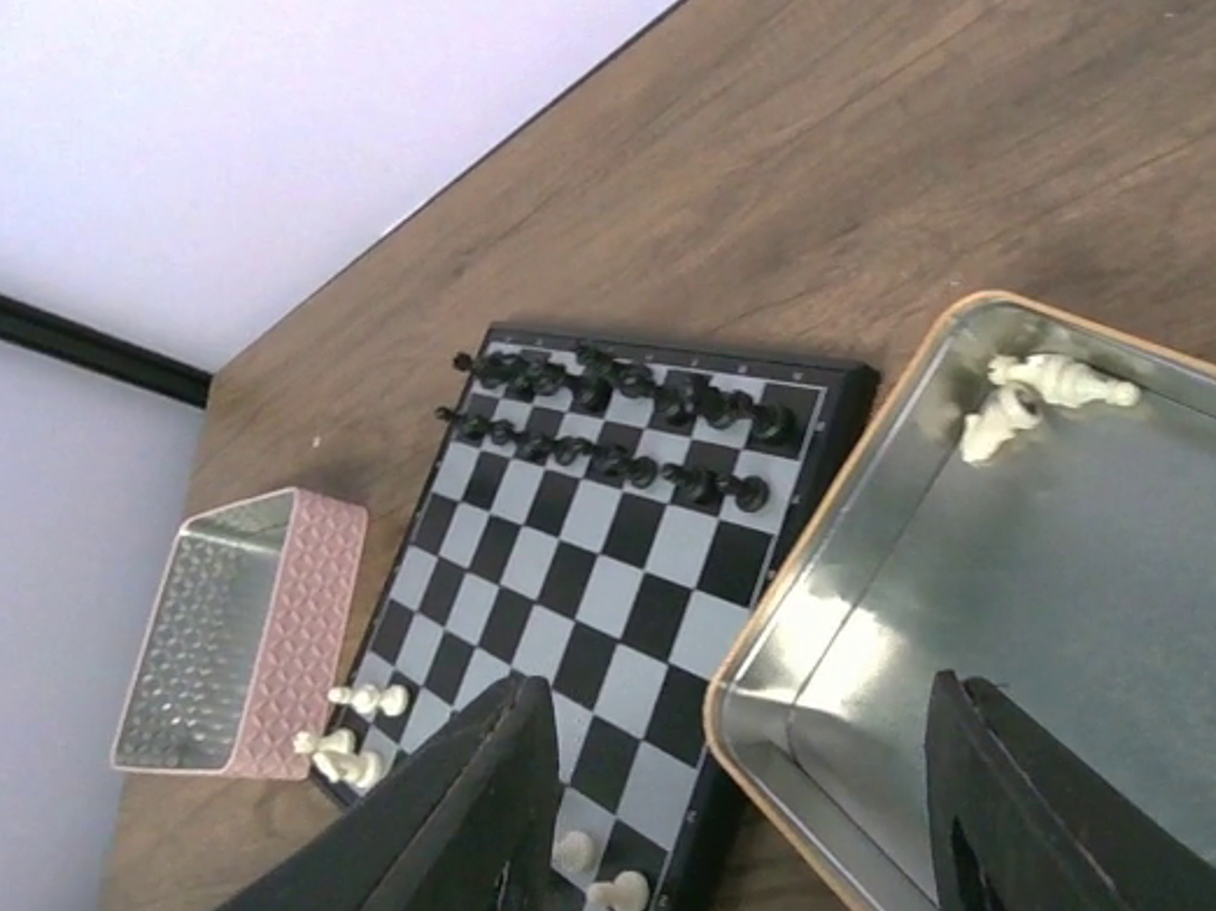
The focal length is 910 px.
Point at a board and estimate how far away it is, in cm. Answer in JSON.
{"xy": [581, 578], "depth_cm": 42.8}
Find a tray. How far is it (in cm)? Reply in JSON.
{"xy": [1156, 567], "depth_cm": 28.9}
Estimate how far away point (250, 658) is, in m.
0.636
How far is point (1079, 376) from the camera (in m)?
0.309
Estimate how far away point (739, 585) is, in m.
0.371
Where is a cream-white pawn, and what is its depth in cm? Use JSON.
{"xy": [627, 893], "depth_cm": 34.4}
